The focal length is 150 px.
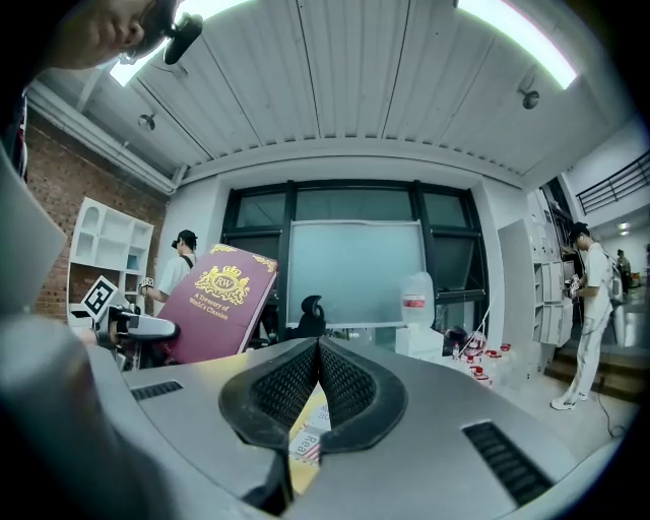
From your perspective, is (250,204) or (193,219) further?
(250,204)

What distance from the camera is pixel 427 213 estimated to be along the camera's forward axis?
5.276ft

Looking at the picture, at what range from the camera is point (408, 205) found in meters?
1.823

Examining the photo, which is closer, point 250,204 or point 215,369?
point 215,369

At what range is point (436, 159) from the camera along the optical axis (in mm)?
1403

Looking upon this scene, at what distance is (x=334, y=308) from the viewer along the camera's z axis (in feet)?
5.389

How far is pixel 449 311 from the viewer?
5.807 ft

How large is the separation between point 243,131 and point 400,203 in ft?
6.908

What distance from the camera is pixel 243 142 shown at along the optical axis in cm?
147.2

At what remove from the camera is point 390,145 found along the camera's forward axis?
4.754 ft

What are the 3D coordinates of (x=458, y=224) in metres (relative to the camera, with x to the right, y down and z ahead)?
(1.936, -0.518, 1.741)

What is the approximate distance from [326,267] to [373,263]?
0.526m

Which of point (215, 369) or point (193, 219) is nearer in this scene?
point (215, 369)

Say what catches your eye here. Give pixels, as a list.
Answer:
- maroon book (219, 300)

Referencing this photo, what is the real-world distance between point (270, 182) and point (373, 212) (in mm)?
1396

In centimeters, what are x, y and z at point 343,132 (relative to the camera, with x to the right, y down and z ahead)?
(24.0, -142.5, 140.7)

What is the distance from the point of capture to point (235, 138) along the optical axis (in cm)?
139.2

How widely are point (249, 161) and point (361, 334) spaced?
2447 millimetres
